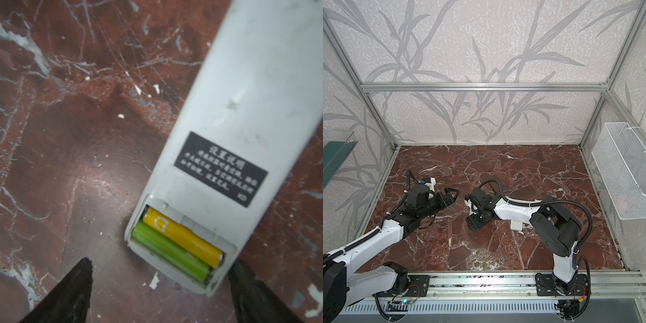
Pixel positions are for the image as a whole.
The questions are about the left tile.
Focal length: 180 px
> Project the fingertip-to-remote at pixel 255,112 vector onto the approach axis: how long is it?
Approx. 1.7 cm.
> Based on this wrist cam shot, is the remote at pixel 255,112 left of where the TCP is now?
Nope.
